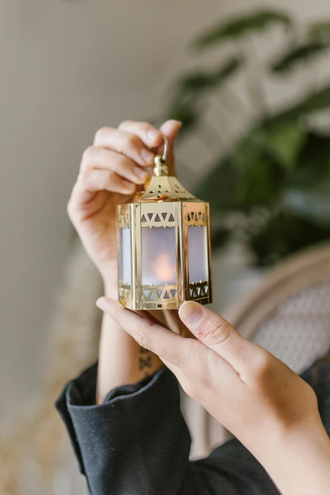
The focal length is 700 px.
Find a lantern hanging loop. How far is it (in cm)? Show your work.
Position in the image: (162, 160)
Edges: (158, 176), (165, 136)
Apparent size = √((165 − 158)² + (176 − 136)²) = 41 px
Real size ≈ 3.4 cm
Distance from the camera = focal length × real size ÷ apparent size = 700 × 3.4 ÷ 41 = 58.0 cm
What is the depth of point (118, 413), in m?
0.57
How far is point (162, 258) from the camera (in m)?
0.54
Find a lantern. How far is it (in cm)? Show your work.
Position in the image: (164, 244)
Edges: (162, 308), (165, 138)
Apparent size = √((165 − 162)² + (308 − 138)²) = 170 px
Real size ≈ 13.2 cm
Distance from the camera = focal length × real size ÷ apparent size = 700 × 13.2 ÷ 170 = 54.4 cm
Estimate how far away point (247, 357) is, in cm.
47.1
